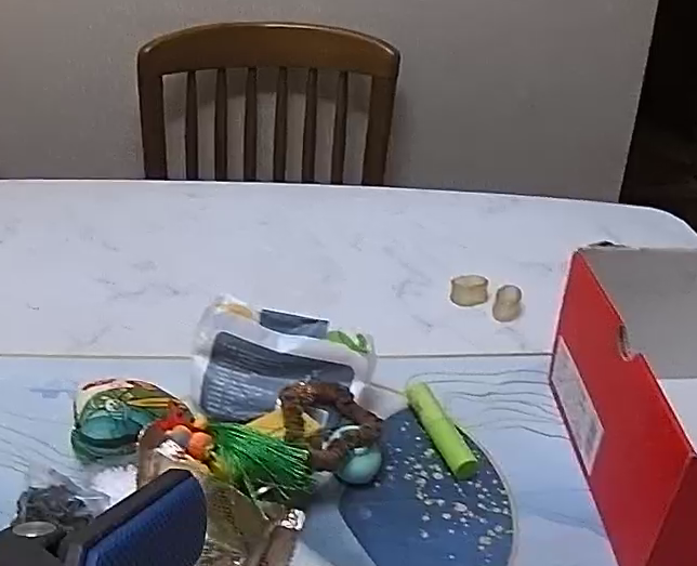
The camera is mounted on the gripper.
Need the closer of the surface at column 684, row 95 and the table at column 44, row 254 to the camera.
A. the surface at column 684, row 95 B. the table at column 44, row 254
Answer:
B. the table at column 44, row 254
Need the closer of the red box at column 694, row 482 and the surface at column 119, row 18 to the camera.
A. the red box at column 694, row 482 B. the surface at column 119, row 18
Answer:
A. the red box at column 694, row 482
Need the closer of the surface at column 35, row 130 and the surface at column 301, row 542 to the camera.
A. the surface at column 35, row 130 B. the surface at column 301, row 542
Answer:
B. the surface at column 301, row 542
Need the closer of the surface at column 451, row 517 and the surface at column 458, row 262 to the camera.
A. the surface at column 451, row 517 B. the surface at column 458, row 262
Answer:
A. the surface at column 451, row 517
